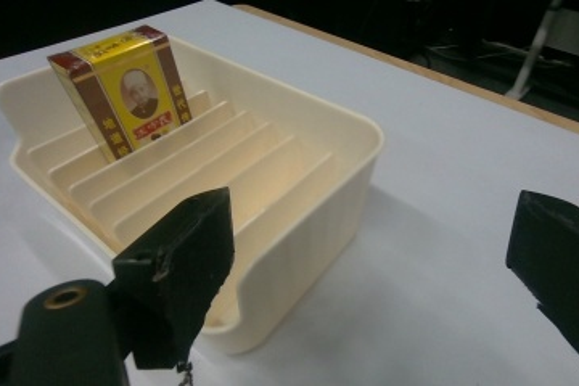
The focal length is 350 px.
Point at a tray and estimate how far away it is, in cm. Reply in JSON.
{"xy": [333, 201], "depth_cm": 17.8}
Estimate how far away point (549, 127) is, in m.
0.372
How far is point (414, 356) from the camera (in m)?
0.206
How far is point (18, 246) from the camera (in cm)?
25.0
